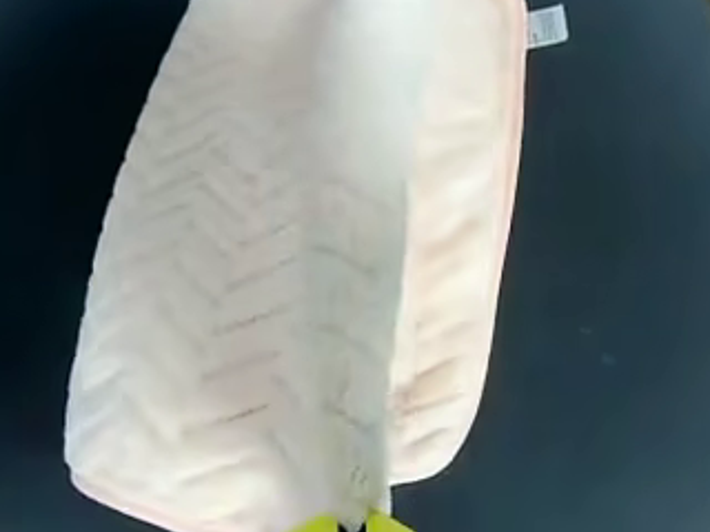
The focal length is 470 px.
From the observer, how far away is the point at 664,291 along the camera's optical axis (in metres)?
0.257

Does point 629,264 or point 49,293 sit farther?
point 629,264

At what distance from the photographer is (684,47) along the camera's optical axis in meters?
0.310

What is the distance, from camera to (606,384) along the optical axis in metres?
0.239

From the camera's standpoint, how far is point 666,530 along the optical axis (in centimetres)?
22.9

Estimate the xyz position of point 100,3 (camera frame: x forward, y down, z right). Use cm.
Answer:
(24.3, -18.4, -16.4)

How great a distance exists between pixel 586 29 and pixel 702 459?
1.056ft

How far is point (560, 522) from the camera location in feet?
0.723

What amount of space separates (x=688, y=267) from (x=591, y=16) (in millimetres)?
201

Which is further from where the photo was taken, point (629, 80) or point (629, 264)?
point (629, 80)

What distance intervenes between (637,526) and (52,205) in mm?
402

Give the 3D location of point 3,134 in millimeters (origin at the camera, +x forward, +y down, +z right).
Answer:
(219, -92, -211)

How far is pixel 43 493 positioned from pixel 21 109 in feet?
0.736

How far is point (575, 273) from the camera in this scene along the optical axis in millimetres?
248

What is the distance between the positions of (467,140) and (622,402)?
0.178m

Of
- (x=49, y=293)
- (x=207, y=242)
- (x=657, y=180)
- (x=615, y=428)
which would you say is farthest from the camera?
(x=657, y=180)

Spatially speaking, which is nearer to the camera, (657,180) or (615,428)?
(615,428)

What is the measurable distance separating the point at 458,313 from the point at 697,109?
289 mm

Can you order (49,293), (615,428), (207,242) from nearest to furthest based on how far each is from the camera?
(207,242), (49,293), (615,428)

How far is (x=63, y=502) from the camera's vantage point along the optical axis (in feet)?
0.613

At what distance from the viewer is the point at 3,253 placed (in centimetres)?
20.7

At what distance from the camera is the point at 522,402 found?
0.230 meters

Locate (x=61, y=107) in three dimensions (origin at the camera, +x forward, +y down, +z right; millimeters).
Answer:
(226, -102, -170)
